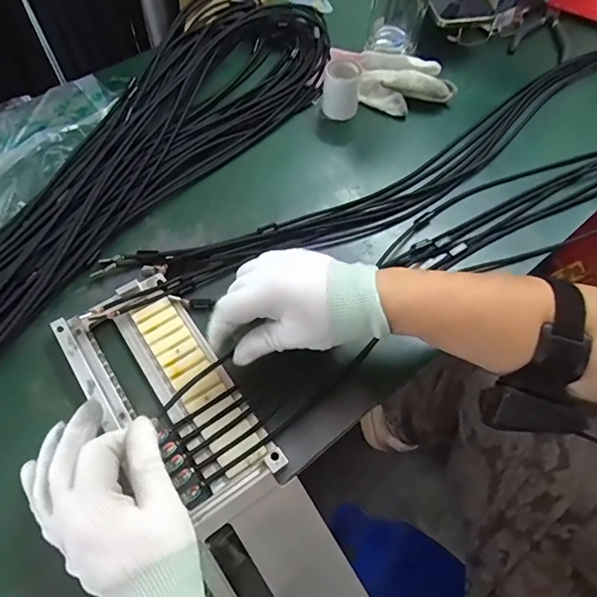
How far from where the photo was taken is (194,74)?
0.532 meters

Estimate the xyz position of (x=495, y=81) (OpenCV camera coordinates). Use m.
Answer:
(0.240, -0.263, 0.570)

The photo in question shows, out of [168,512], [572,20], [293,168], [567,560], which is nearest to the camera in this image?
[168,512]

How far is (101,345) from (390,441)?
0.521 m

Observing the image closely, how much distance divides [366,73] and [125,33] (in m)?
0.311

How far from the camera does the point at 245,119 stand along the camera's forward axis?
0.522 meters

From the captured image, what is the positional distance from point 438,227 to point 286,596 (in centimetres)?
49.2

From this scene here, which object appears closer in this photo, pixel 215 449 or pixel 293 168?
pixel 215 449

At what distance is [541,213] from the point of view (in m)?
0.485

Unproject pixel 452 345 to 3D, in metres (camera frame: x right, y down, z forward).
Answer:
(0.115, 0.036, 0.352)

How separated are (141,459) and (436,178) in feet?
1.361

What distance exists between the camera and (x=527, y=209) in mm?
488

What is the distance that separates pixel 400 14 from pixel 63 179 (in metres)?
0.436

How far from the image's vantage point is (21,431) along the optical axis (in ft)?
1.179

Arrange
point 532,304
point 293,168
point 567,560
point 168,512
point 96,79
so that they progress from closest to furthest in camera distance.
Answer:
point 168,512
point 532,304
point 567,560
point 293,168
point 96,79

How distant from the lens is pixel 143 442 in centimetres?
30.6

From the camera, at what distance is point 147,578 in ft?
0.874

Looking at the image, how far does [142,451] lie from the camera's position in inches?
11.91

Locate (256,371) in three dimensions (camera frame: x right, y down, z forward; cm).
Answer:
(-3.5, 6.1, 38.7)

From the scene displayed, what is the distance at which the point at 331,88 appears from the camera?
516 mm

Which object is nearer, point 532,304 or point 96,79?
point 532,304

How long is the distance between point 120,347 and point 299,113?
312 mm

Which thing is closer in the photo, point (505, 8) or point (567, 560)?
point (567, 560)
